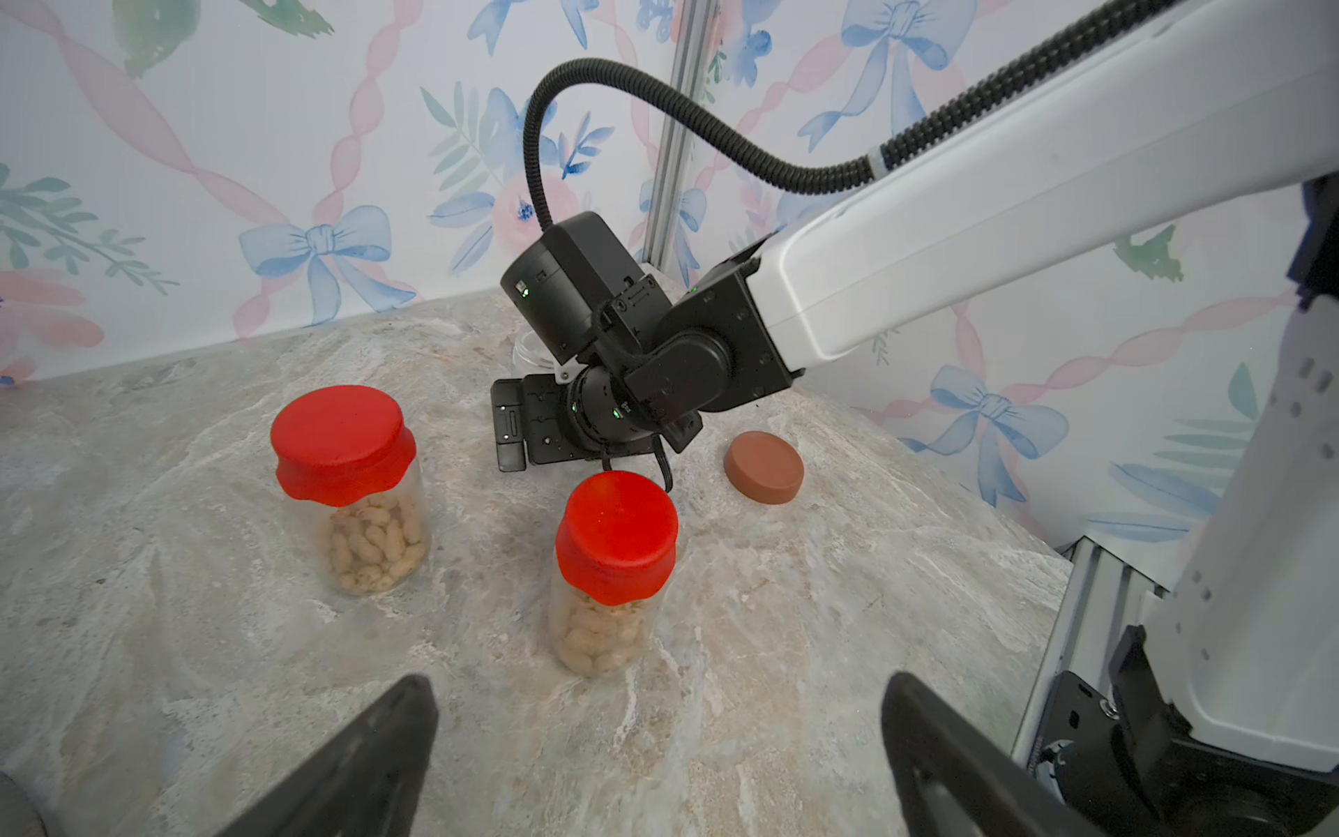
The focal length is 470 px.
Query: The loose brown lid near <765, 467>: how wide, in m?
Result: around 0.079 m
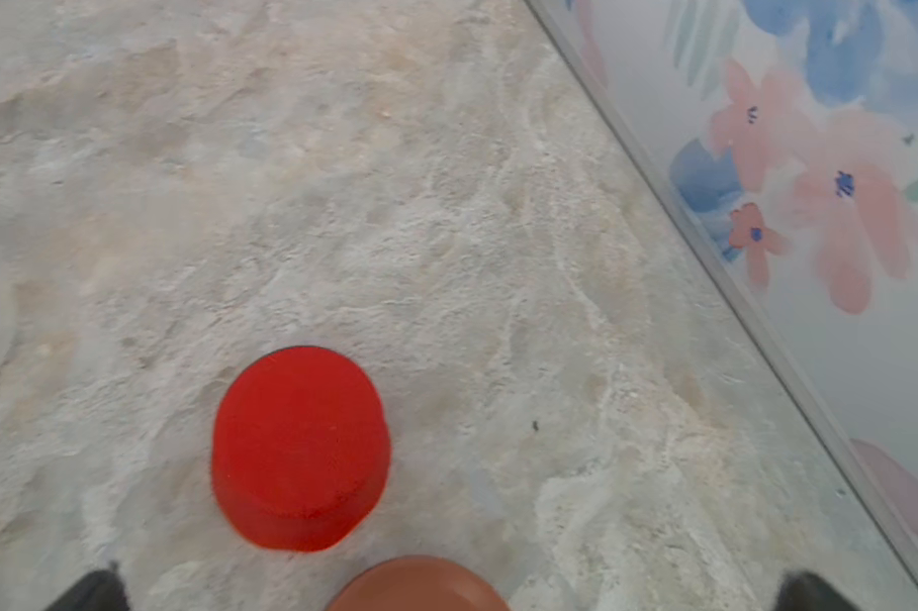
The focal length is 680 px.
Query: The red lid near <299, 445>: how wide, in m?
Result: around 0.067 m
